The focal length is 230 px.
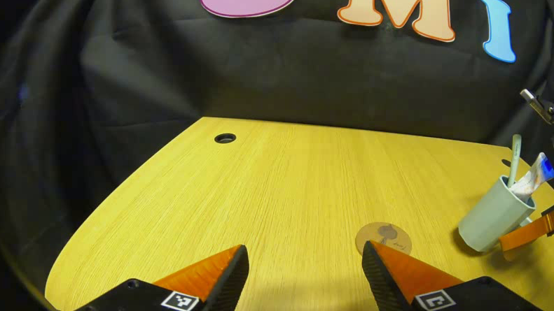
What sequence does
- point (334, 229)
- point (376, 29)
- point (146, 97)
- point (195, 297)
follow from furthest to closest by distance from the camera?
point (146, 97)
point (376, 29)
point (334, 229)
point (195, 297)

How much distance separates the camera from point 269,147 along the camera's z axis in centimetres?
49.2

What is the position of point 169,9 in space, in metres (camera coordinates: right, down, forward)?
(-0.312, -0.441, 0.430)

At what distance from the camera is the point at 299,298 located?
7.47 inches

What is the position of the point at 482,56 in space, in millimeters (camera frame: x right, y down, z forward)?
(582, -334, 378)

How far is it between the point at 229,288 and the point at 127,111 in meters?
0.670

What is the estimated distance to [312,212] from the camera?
1.025ft

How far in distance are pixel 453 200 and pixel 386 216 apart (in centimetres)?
15.7

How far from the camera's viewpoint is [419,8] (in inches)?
14.51

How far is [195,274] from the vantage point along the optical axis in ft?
0.331

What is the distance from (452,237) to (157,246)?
1.372ft

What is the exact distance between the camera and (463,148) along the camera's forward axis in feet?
1.631

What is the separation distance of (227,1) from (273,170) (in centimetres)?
48.5

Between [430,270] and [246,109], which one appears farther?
[246,109]

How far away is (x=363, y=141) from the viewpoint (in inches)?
20.69

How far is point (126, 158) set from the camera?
25.15 inches

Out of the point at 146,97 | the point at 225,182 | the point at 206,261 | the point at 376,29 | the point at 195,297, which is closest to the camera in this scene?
the point at 195,297

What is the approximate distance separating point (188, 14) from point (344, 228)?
655mm

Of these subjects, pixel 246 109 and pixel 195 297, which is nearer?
pixel 195 297

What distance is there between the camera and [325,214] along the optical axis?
0.307m

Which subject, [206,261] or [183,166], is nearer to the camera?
[206,261]

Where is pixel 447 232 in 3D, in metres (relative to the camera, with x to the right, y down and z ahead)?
(0.252, 0.135, 0.247)

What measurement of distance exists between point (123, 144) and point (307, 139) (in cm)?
58.5
